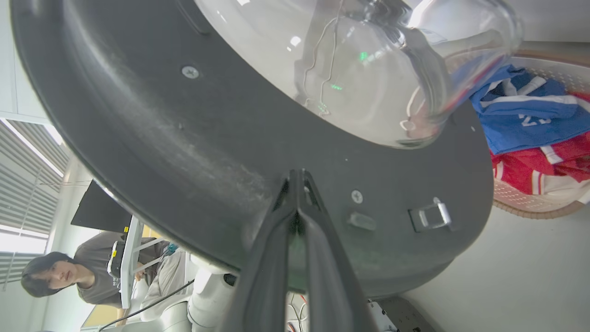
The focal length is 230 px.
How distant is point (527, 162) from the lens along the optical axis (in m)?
0.373

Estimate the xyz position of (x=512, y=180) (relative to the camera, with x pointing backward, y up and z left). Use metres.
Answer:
(-0.398, -0.031, -0.400)

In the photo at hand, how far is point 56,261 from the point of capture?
39.99 inches

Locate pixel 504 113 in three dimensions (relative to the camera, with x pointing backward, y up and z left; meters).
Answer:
(-0.385, 0.088, -0.372)

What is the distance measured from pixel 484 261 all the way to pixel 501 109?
33.4cm

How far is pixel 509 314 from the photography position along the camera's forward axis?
432mm

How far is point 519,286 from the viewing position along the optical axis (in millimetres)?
428

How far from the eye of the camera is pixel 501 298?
0.448 meters

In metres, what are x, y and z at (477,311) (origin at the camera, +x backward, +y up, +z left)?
(-0.480, -0.328, -0.410)

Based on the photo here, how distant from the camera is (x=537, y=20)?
0.351 m

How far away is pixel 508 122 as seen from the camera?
37.7 centimetres

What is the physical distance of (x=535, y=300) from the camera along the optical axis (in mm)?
402

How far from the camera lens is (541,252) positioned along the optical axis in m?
0.406

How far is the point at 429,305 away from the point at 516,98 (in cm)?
52.5
